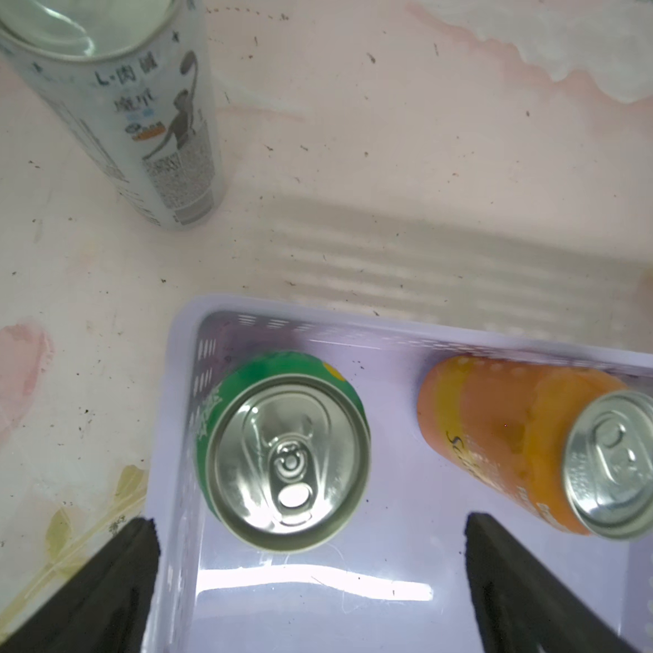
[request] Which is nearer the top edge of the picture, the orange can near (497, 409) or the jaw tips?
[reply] The orange can near (497, 409)
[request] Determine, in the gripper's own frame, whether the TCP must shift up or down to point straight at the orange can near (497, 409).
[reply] down
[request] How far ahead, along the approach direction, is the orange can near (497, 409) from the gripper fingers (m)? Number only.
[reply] 0.075
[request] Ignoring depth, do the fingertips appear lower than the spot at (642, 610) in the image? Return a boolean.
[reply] False
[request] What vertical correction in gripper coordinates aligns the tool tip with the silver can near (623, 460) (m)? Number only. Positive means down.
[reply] 0.022
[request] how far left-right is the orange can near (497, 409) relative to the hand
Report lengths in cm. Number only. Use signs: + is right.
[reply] 8.6
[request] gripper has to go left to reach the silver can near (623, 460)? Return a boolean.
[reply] False
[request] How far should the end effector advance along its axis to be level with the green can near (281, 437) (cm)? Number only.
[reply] 3.3
